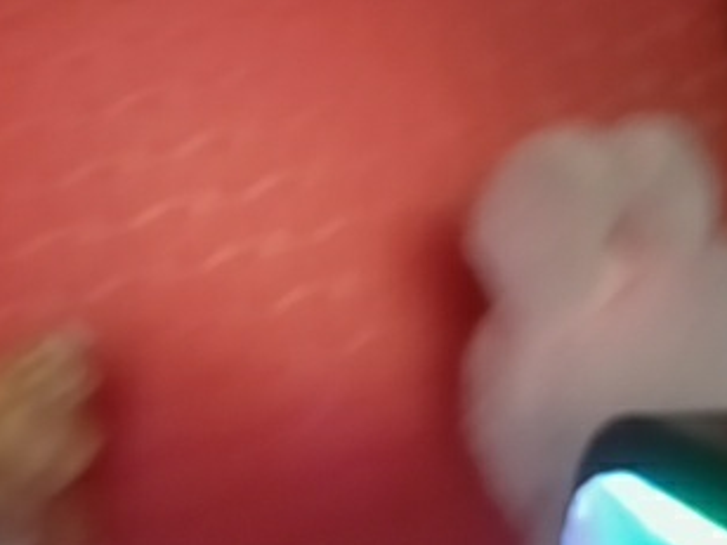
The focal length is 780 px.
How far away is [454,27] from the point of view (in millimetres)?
116

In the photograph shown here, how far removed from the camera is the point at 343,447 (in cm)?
10.8

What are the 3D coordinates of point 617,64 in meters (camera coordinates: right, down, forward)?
(0.038, -0.031, 0.121)

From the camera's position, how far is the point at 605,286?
83mm

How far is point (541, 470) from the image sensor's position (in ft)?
0.289

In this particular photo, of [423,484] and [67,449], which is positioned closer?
[67,449]

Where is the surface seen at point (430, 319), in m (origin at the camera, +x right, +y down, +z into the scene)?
(0.010, 0.007, 0.112)

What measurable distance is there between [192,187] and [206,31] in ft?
0.074

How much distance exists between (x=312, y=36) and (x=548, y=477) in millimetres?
67

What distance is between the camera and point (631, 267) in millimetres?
84

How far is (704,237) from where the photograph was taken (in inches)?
3.42

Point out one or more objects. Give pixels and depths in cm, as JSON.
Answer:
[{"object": "seashell", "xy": [1, 442], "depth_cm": 7.1}, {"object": "bunny", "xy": [621, 314], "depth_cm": 8.4}]

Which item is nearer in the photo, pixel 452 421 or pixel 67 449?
pixel 67 449

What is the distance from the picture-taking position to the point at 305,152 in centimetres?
11.0

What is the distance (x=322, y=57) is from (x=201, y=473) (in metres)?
0.061

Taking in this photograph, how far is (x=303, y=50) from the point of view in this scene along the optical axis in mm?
111
